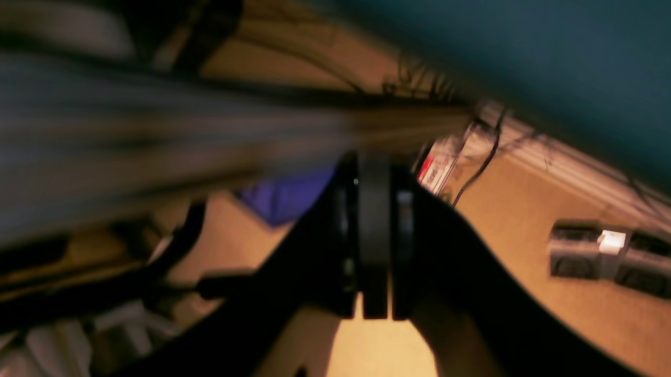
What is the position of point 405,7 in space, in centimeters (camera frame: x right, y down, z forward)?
(2.7, -6.8, 14.7)

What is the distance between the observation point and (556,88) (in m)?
0.126

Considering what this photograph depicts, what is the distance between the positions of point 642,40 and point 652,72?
0.034 ft

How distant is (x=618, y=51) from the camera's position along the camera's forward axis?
11.2 cm

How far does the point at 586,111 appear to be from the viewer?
123 mm

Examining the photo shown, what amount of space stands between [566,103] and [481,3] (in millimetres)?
45

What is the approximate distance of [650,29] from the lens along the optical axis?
0.349ft

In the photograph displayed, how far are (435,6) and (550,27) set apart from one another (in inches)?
1.61

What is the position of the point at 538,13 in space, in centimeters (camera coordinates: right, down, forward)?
(6.7, -5.8, 12.2)

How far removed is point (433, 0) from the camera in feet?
0.458

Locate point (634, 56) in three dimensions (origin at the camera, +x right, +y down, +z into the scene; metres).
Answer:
(0.092, -0.041, 0.110)

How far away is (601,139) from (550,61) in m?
0.032

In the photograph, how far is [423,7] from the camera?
143 mm

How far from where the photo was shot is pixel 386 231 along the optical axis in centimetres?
8.8

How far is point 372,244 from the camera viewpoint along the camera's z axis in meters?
0.089

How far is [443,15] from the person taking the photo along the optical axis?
13.9cm

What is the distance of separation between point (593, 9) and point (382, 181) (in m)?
0.090
